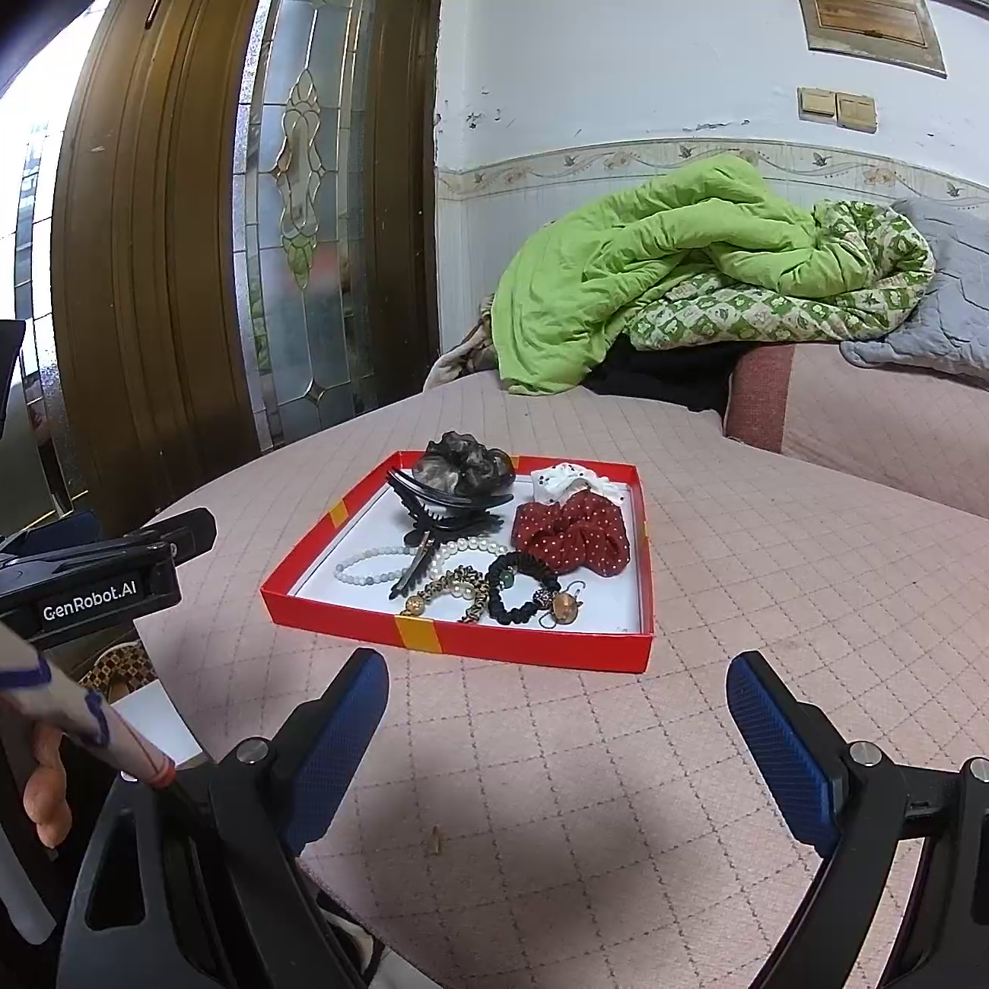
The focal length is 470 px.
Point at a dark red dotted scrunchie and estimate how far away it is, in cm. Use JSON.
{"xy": [575, 533], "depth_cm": 33.5}
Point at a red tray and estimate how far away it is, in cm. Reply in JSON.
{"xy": [542, 647], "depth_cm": 25.9}
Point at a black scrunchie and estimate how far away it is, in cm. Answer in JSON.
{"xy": [457, 465], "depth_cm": 42.5}
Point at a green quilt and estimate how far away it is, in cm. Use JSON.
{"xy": [588, 279], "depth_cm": 75.4}
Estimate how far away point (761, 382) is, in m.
0.657
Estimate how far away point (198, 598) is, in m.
0.307
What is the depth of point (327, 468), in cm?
52.9
